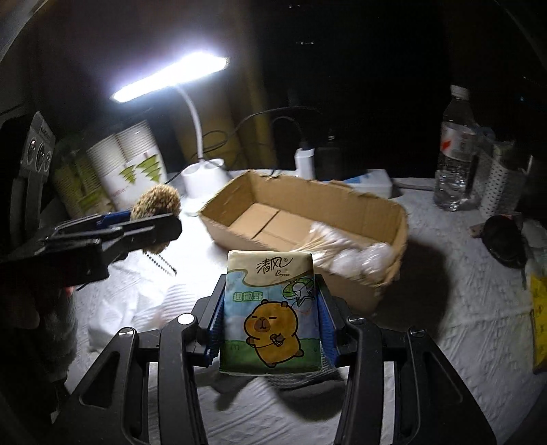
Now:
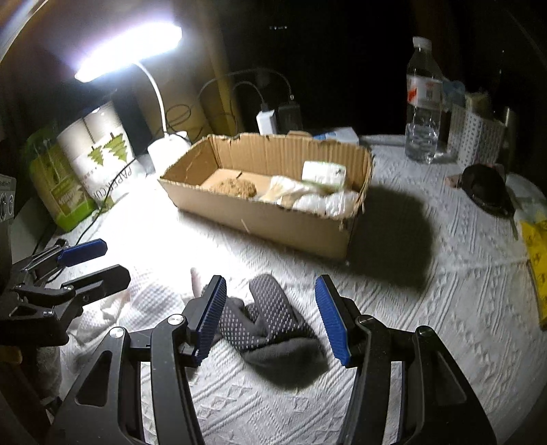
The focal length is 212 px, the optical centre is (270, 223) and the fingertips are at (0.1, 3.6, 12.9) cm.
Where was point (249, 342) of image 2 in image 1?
[288, 384]
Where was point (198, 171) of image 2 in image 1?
[235, 205]
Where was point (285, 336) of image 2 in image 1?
[319, 380]
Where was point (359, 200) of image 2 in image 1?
[395, 265]
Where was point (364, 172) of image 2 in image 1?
[397, 227]
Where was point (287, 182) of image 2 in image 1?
[327, 232]
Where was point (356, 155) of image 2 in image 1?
[392, 211]
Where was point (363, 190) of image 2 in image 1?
[397, 255]
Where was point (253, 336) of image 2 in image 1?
[293, 379]
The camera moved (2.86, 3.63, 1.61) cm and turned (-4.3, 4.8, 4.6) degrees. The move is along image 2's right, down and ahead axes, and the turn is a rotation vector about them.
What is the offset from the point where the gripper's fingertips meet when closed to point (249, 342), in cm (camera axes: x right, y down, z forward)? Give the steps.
In image 1: (288, 384)
Lens distortion: too large to triangulate
Depth ≈ 13.3 cm
Right of the camera ≈ -1.5 cm
Down from the camera ≈ 8.5 cm
Offset = (right, down, depth) − fingertips = (-1.5, 8.5, 13.3) − (0.1, 3.6, 12.9) = (-1.6, 4.9, 0.4) cm
Between the fingers? no
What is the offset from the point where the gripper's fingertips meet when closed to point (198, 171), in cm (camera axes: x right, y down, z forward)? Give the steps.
In image 1: (235, 205)
Lens distortion: too large to triangulate
Depth ≈ 32.7 cm
Right of the camera ≈ -11.9 cm
Down from the camera ≈ -8.5 cm
Offset = (right, down, depth) − fingertips = (-11.9, -8.5, 32.7) − (0.1, 3.6, 12.9) = (-12.0, -12.1, 19.8) cm
Between the fingers? no
